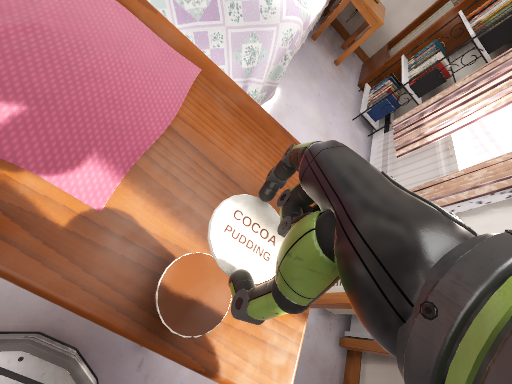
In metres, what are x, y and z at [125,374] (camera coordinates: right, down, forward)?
(-0.411, 0.575, 0.759)

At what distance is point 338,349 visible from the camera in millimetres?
1260

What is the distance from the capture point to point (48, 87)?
24.4 centimetres

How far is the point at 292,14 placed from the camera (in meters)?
1.046

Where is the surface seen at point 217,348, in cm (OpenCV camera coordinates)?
(-3.9, 16.0, 24.6)

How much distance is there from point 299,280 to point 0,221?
0.780 ft

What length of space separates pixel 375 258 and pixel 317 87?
7.797 feet

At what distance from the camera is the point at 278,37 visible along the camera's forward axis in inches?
42.76

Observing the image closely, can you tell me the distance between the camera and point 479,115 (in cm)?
145.4

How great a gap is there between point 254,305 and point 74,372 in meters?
0.650

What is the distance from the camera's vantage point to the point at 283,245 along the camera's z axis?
0.364 feet

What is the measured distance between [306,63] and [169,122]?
7.504ft

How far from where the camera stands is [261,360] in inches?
10.50

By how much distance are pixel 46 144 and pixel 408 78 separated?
2559 mm

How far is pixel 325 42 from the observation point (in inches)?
105.11

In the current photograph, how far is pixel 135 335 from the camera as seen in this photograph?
0.213 m

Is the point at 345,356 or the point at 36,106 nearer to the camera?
the point at 36,106

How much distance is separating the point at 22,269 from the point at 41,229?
33 mm

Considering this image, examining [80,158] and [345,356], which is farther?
[345,356]

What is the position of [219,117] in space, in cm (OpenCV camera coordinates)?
(-5.5, -11.2, 36.2)

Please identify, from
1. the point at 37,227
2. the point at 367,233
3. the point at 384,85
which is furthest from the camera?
the point at 384,85

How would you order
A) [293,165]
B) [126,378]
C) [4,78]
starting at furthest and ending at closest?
[126,378], [4,78], [293,165]

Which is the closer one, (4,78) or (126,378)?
(4,78)
